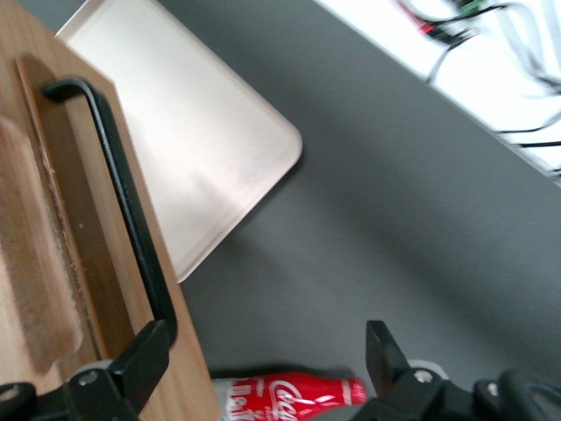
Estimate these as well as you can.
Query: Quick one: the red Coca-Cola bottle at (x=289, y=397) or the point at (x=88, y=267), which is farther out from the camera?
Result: red Coca-Cola bottle at (x=289, y=397)
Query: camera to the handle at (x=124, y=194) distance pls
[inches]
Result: 7.2
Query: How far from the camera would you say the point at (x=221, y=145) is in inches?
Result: 17.8
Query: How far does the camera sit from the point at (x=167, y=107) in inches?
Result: 18.2
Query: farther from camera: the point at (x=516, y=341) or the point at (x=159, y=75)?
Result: point at (x=159, y=75)
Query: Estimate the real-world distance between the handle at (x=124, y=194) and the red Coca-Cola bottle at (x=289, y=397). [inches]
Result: 12.2
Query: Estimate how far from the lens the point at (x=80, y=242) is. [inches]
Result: 6.7
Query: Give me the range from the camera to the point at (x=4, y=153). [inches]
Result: 6.4
